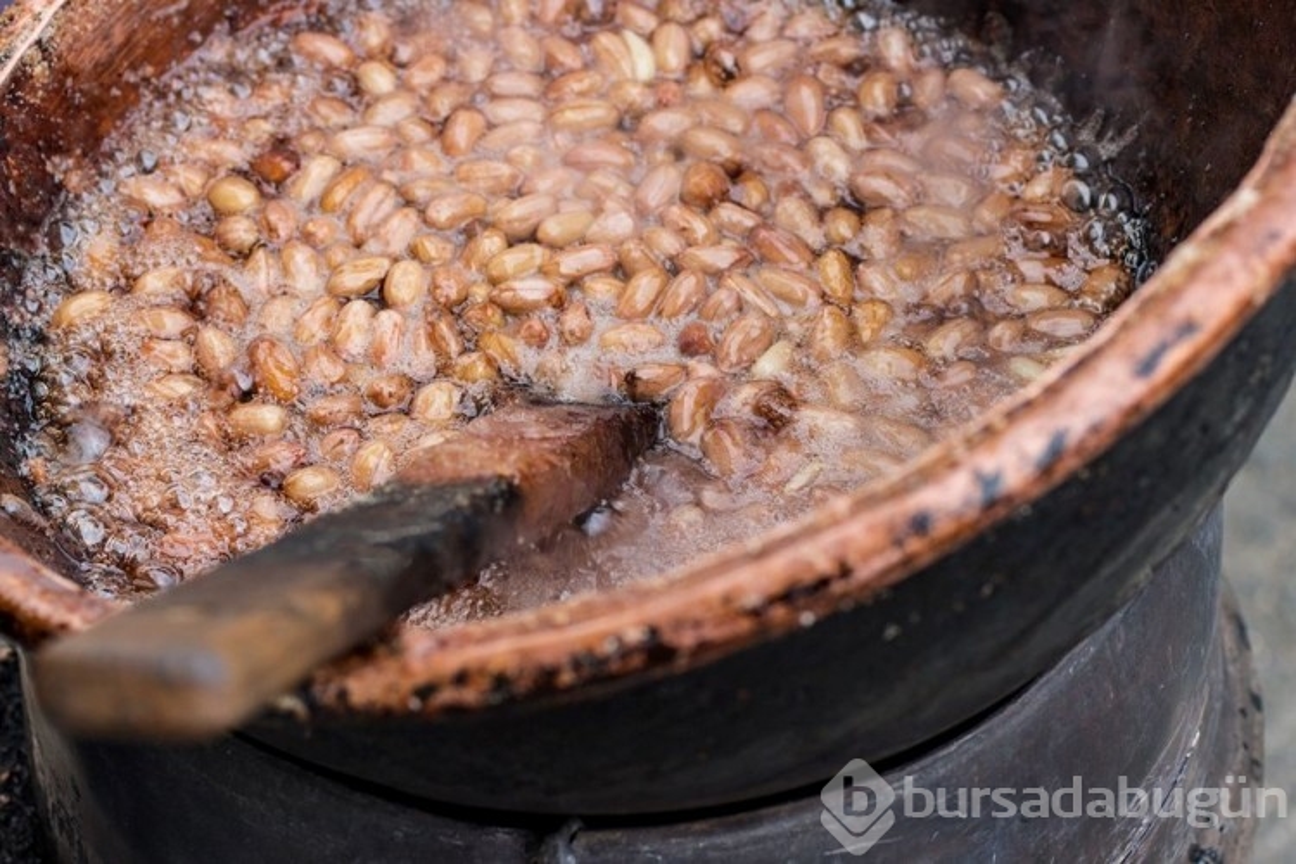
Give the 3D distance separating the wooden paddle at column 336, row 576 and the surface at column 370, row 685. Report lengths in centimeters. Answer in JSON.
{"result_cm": 3.1}
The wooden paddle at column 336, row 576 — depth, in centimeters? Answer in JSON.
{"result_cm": 50.8}
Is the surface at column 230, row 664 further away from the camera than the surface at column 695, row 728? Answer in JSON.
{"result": false}
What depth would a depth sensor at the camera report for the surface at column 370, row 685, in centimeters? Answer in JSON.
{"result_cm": 52.2}
